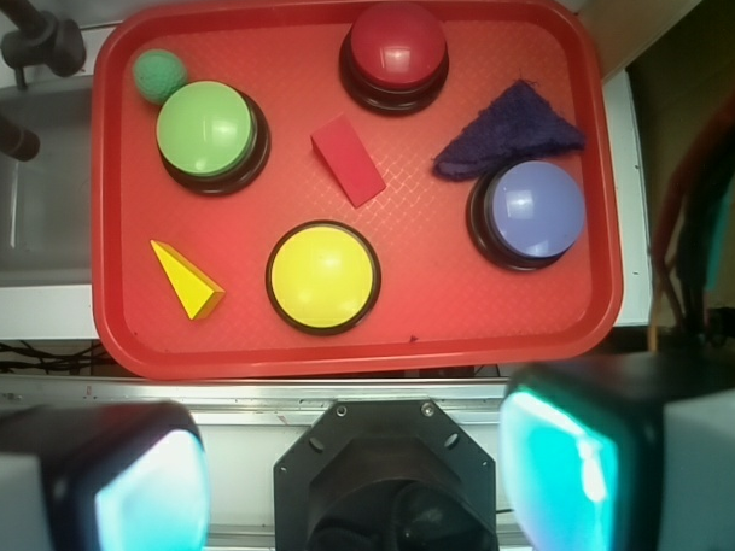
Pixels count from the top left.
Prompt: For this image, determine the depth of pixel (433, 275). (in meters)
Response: 0.31 meters

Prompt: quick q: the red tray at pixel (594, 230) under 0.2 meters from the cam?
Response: Nope

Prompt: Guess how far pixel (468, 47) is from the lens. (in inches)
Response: 13 inches

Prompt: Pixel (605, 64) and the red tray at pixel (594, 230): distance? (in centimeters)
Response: 14 centimeters

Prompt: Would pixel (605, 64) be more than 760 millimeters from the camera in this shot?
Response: Nope

